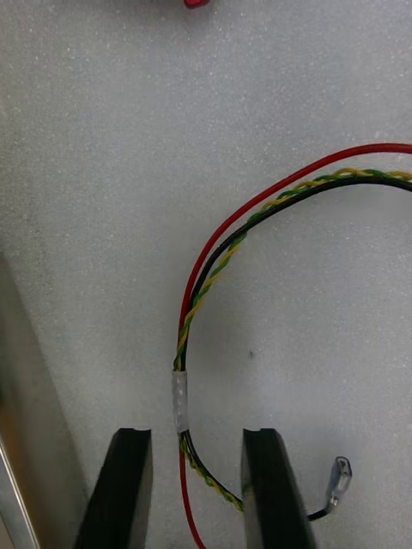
Which of the two, the spot at 317,38 or the spot at 274,348, is further from the camera?
A: the spot at 317,38 B: the spot at 274,348
Answer:
B
Quick one: depth of the spot at 93,39?
A: 22 mm B: 89 mm C: 11 mm D: 44 mm
Answer:
B
Which of the spot at 28,408 and the spot at 13,67 is the camera farther from?
A: the spot at 13,67 B: the spot at 28,408
Answer:
B
What distance separates the spot at 274,348 from the spot at 13,67?
A: 114 mm B: 200 mm C: 37 mm D: 65 mm
Answer:
A
